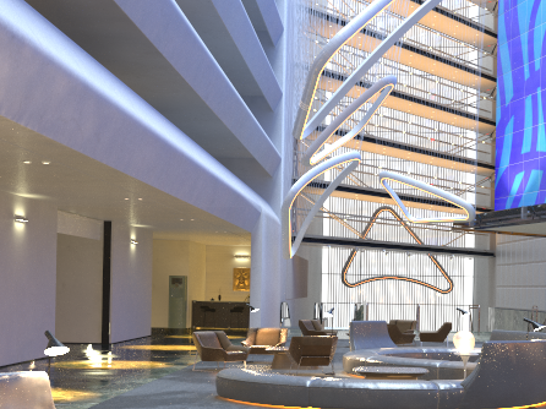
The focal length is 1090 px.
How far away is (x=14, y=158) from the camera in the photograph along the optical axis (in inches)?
638

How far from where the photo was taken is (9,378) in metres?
8.17

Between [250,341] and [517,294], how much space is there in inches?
1431

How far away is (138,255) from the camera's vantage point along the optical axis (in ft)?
112

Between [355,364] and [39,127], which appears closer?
[39,127]

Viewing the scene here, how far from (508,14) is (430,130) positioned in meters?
14.1

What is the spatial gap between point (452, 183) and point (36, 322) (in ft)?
127

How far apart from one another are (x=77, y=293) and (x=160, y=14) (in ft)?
42.9

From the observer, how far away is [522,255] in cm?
5691

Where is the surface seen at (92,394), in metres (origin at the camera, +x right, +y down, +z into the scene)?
(-2.71, 2.87, 16.50)

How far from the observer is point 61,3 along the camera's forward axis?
20.4 metres

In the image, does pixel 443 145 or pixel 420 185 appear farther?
pixel 443 145

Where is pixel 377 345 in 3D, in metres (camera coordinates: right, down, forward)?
(2.21, 3.00, 22.81)

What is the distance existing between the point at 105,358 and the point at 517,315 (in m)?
36.7

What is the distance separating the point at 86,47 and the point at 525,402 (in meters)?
13.3

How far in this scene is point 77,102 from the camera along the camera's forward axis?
14217 millimetres

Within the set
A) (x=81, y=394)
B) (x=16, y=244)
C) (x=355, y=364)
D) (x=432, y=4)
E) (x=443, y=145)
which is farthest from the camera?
(x=443, y=145)

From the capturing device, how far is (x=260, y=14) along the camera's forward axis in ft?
135

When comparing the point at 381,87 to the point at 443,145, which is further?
the point at 443,145

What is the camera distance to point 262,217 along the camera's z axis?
118 feet

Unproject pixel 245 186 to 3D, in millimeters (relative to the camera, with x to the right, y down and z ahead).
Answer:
(-846, -544, 34547)

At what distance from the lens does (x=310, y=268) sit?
6341 centimetres

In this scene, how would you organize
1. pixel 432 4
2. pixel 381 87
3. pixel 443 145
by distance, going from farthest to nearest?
pixel 443 145
pixel 381 87
pixel 432 4
